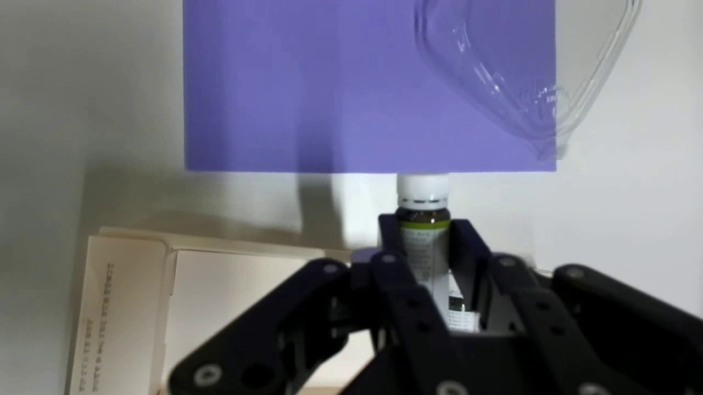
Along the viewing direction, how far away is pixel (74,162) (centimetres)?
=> Somewhere near 22 centimetres.
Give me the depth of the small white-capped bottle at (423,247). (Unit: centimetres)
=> I'd estimate 16 centimetres.
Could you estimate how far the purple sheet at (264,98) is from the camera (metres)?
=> Roughly 0.25 metres from the viewpoint.
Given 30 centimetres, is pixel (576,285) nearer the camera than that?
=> yep
